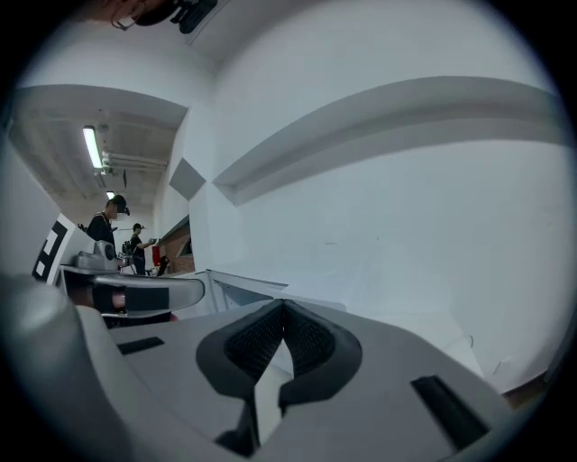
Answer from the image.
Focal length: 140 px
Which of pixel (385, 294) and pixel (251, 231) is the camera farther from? Pixel (251, 231).
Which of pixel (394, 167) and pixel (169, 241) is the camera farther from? Pixel (169, 241).
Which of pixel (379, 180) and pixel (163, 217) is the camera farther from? Pixel (163, 217).
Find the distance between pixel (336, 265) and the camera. Around 19.9 inches.
